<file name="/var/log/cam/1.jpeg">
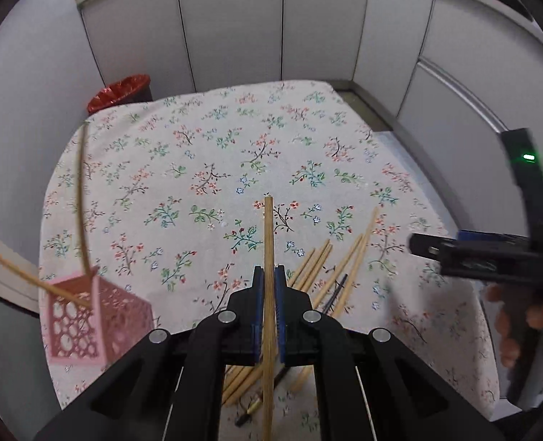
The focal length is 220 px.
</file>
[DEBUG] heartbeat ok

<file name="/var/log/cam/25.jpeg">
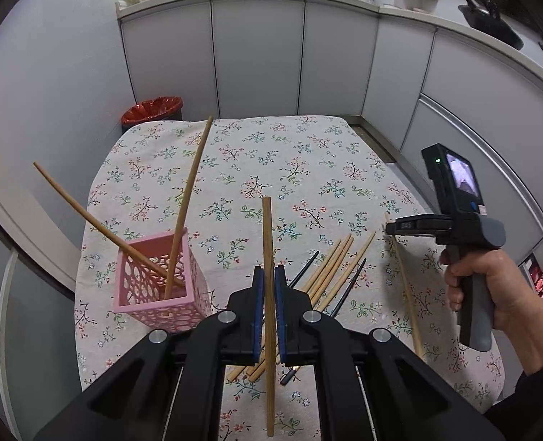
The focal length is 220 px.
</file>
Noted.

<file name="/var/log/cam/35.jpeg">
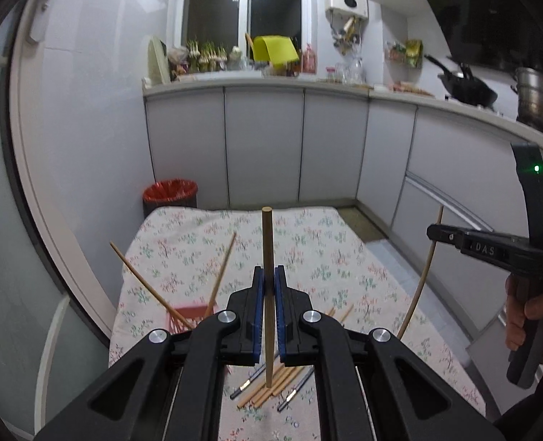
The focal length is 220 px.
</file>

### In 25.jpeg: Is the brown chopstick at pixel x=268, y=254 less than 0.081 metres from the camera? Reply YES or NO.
NO

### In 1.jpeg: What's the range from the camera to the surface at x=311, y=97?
around 0.399 metres

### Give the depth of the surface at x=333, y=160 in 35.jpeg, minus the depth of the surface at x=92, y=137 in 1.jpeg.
0.887 metres

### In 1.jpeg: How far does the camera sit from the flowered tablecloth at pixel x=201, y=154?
around 0.313 metres

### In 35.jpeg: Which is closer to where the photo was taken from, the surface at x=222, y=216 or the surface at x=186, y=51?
the surface at x=222, y=216

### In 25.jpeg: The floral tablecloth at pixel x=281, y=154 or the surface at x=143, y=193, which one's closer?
the surface at x=143, y=193

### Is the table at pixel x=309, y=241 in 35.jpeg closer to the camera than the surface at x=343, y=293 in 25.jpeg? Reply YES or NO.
NO

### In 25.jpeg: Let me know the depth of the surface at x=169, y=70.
around 0.726 metres

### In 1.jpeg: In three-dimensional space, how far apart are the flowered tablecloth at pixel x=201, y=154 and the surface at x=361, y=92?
around 1.017 metres

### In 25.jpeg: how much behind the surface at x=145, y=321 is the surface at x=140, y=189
around 0.190 metres

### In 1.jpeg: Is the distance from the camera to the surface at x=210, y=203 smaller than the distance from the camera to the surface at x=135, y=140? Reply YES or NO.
YES

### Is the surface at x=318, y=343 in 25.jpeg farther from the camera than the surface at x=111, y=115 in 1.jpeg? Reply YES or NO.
NO

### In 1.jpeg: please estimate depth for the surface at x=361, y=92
around 0.938 metres

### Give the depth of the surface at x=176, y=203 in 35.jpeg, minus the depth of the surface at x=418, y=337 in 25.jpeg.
0.627 metres

